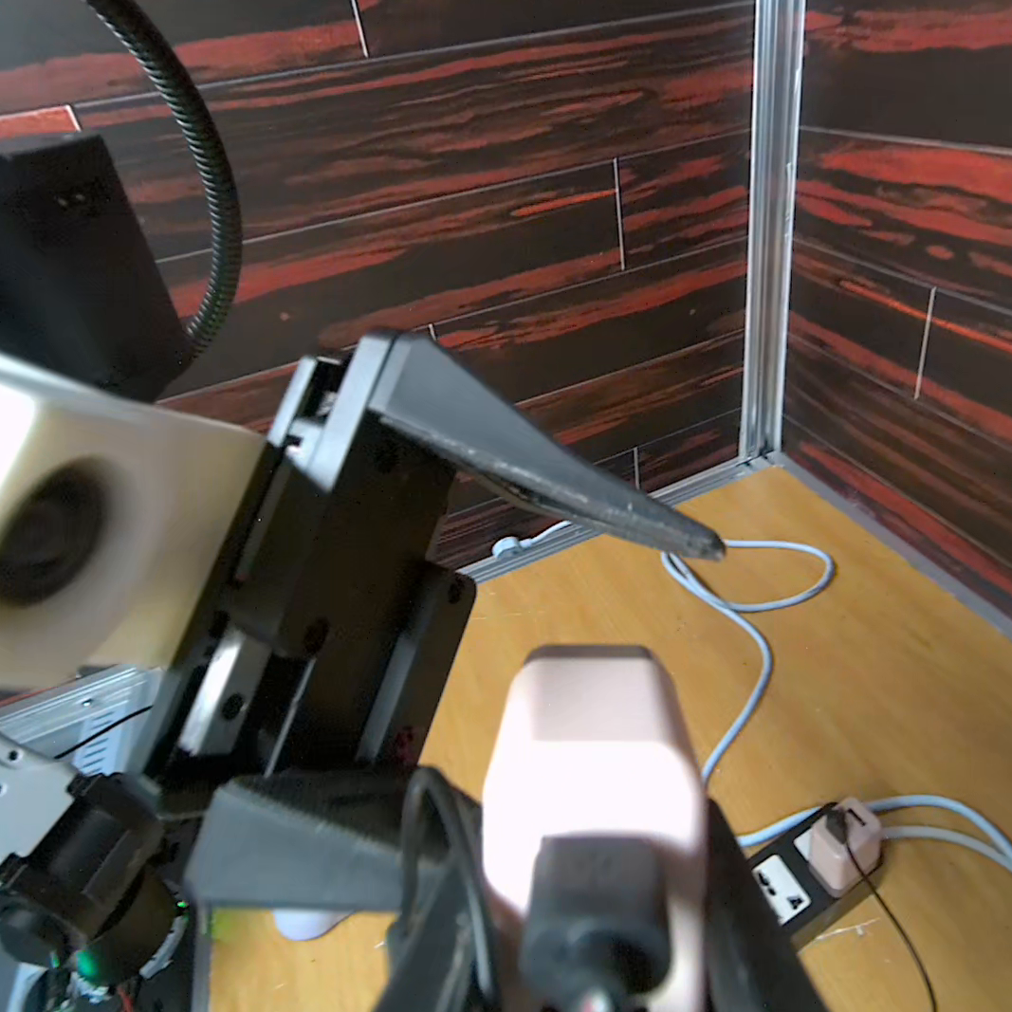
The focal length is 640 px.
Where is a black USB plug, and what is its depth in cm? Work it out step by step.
Location: (596, 917)
Opposite edges: (522, 941), (672, 944)
Span in pixels = sqrt((672 - 522)^2 + (944 - 941)^2) = 150 px
True span: about 1.4 cm
Depth = focal length * true span / span in pixels = 640 * 1.4 / 150 = 6.0 cm
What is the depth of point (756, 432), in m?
0.896
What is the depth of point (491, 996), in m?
0.064
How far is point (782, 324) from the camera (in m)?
0.809
